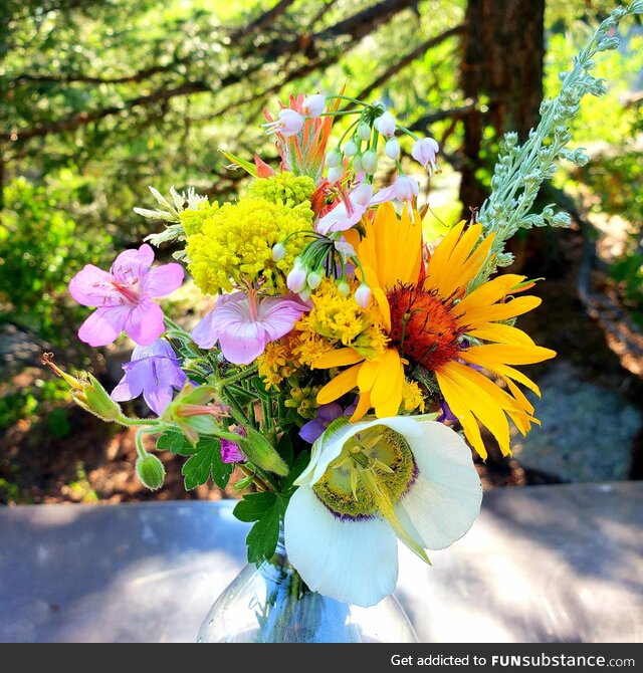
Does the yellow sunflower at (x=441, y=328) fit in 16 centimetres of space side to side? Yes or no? yes
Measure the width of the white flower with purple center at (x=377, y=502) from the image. 5.9 centimetres
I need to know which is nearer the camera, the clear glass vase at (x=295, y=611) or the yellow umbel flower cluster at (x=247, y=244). the yellow umbel flower cluster
